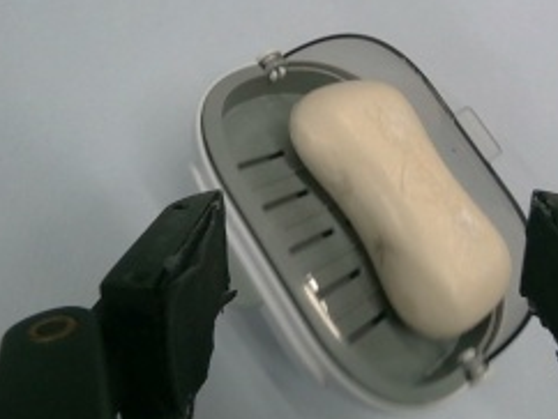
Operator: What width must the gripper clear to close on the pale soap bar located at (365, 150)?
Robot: To fit around the pale soap bar located at (365, 150), the fingers should spread 3.7 cm.
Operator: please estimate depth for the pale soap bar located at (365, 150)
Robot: Along the camera's viewing axis, the pale soap bar located at (365, 150) is 16.1 cm out.
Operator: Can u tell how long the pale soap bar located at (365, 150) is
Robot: The object referred to as the pale soap bar located at (365, 150) is roughly 8.9 cm long.
